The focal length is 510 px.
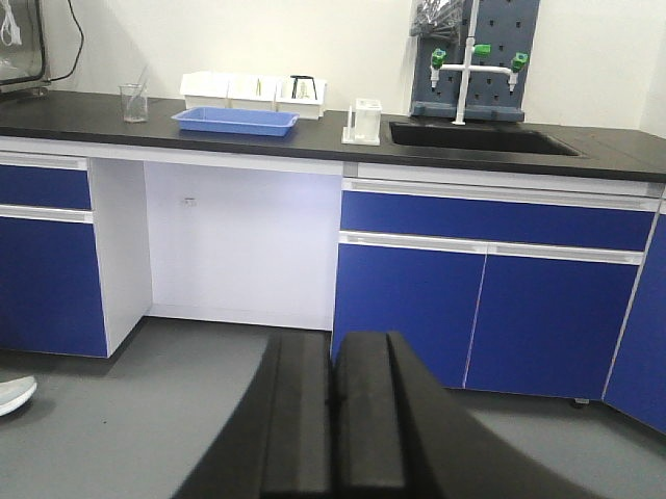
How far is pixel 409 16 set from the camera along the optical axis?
71.52 inches

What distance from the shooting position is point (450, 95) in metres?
1.867

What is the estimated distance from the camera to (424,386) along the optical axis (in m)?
0.091

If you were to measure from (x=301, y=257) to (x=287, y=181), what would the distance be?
27.2 centimetres

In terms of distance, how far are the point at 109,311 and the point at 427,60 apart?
134.1 cm

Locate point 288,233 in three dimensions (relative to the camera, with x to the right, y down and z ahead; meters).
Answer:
(-0.145, -0.005, 1.745)

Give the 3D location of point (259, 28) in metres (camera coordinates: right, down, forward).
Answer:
(-0.259, -0.749, 1.871)

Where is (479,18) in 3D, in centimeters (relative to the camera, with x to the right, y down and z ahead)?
(50.6, -74.4, 177.1)

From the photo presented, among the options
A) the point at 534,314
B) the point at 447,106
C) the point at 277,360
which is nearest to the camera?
the point at 277,360

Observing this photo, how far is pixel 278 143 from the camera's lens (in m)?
1.307

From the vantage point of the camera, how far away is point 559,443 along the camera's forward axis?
1408 millimetres

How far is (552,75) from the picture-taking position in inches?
73.08

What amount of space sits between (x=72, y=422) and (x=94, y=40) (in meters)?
1.355

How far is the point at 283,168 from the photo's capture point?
1.293 meters

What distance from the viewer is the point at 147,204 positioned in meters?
1.743

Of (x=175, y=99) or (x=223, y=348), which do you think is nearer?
(x=223, y=348)

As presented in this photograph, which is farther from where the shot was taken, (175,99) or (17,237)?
(175,99)

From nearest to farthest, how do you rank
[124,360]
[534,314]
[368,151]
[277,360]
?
1. [277,360]
2. [368,151]
3. [534,314]
4. [124,360]

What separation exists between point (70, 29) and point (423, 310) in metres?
1.640

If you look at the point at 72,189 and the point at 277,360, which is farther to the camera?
the point at 72,189

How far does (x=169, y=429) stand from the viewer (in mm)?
1401

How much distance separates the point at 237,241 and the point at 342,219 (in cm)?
55.6

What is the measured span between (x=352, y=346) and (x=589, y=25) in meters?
2.043
